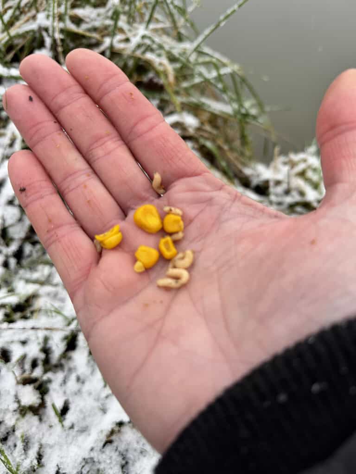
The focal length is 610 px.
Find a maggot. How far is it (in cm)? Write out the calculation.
Location: (174, 278)
Endpoints: (157, 284), (188, 273)
Apparent span = √((188 - 157)² + (284 - 273)²) = 33 px
Actual span ≈ 1.3 cm
Distance from the camera = focal length × actual span / apparent span = 610 × 1.3 / 33 = 24.0 cm
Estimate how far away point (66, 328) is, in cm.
28.6
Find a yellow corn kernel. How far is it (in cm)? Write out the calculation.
Location: (148, 218)
Endpoints: (138, 208), (158, 230)
Apparent span = √((158 - 138)² + (230 - 208)²) = 30 px
Actual span ≈ 1.3 cm
Distance from the camera = focal length × actual span / apparent span = 610 × 1.3 / 30 = 26.4 cm
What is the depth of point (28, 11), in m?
0.335
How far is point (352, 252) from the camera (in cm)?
22.6
